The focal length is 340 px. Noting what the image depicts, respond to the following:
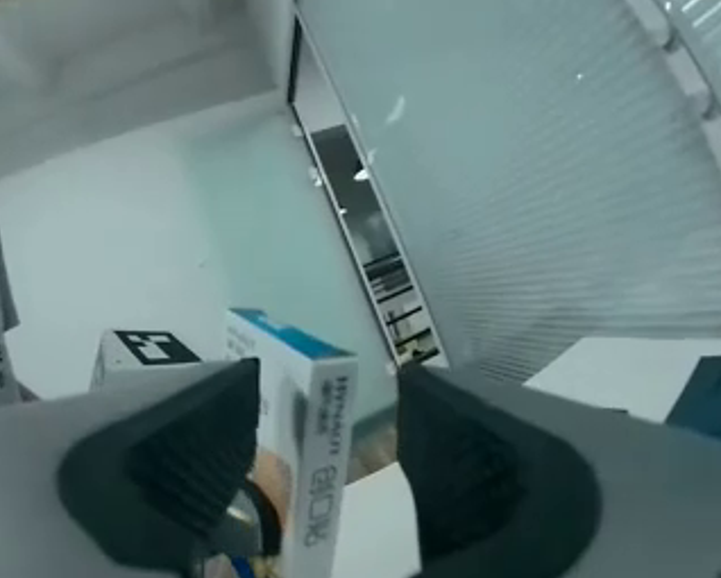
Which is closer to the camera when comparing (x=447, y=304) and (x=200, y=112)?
(x=447, y=304)

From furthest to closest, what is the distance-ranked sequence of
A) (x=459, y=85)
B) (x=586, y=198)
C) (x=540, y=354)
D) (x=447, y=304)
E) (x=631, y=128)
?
(x=447, y=304)
(x=540, y=354)
(x=459, y=85)
(x=586, y=198)
(x=631, y=128)

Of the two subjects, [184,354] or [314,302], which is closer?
[184,354]

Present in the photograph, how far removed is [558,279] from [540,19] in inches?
20.02

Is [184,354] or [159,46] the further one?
[159,46]

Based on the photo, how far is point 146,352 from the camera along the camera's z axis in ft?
0.731

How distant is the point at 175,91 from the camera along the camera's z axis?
194.8cm

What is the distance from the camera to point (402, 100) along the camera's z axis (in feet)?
2.965

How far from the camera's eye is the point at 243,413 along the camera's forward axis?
0.098m

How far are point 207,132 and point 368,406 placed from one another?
6.822 feet

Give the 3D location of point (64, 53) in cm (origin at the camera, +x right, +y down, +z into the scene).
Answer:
(-236.8, -171.6, 167.4)

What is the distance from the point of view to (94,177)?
1.799 m

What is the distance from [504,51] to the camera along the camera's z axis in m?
0.523

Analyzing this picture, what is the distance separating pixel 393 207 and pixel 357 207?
4.269ft

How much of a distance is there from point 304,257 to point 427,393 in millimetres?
2074

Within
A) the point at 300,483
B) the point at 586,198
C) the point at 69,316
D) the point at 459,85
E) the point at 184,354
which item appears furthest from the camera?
the point at 69,316

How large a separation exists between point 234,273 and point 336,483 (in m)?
2.033

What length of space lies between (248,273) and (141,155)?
1103mm

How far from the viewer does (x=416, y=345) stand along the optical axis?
2620 millimetres

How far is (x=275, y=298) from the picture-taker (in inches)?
81.25

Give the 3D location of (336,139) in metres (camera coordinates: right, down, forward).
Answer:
(-0.170, -1.119, 2.392)

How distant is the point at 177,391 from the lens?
0.244ft

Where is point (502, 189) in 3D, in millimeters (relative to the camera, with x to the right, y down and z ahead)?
(324, -211, 724)
